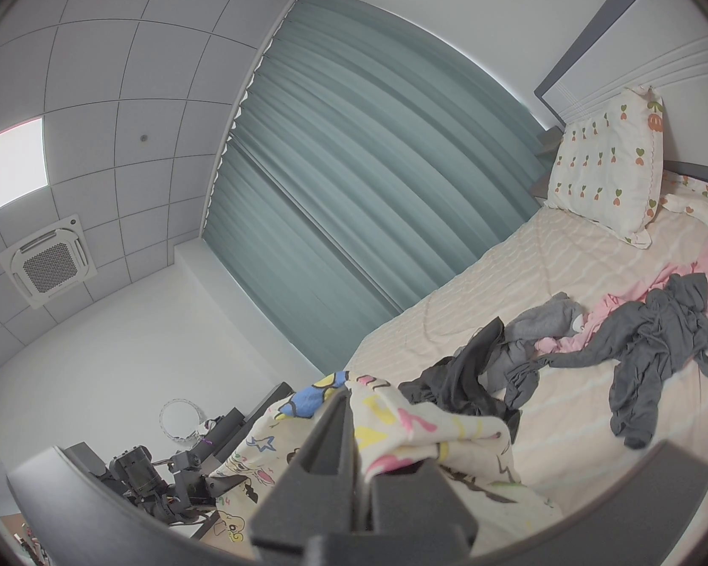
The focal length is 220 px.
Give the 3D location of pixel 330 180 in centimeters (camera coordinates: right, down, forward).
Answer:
(-19.1, -82.9, 166.6)

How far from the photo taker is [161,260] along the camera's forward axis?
8.297 feet

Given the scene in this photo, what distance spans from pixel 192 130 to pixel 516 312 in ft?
9.038

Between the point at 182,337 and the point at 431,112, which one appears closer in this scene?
the point at 431,112

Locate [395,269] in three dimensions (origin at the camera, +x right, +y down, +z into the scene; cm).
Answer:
(33.5, -11.0, 175.8)

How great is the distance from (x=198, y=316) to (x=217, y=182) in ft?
5.883

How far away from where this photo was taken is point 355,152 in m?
1.481

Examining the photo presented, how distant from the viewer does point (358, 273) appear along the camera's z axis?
193.8 cm

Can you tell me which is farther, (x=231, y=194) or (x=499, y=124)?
(x=231, y=194)

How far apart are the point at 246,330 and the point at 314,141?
2.319 m

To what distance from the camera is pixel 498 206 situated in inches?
48.72

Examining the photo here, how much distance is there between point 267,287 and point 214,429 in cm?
173.2

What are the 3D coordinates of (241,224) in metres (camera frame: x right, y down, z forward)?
(-1.333, -0.687, 2.370)

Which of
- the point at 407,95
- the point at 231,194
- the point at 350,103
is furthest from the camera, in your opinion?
the point at 231,194

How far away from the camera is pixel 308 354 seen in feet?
9.364

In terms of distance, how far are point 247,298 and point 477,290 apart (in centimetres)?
283.8

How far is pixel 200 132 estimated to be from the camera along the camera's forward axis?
1.637 m

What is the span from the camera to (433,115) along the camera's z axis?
1.161 meters

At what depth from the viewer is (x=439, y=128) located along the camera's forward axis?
118.4cm

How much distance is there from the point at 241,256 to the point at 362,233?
5.751 feet

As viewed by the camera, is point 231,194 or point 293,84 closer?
point 293,84

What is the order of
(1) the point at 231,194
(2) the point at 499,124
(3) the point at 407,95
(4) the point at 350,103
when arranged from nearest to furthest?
(2) the point at 499,124, (3) the point at 407,95, (4) the point at 350,103, (1) the point at 231,194

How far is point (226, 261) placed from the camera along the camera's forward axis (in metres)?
2.849
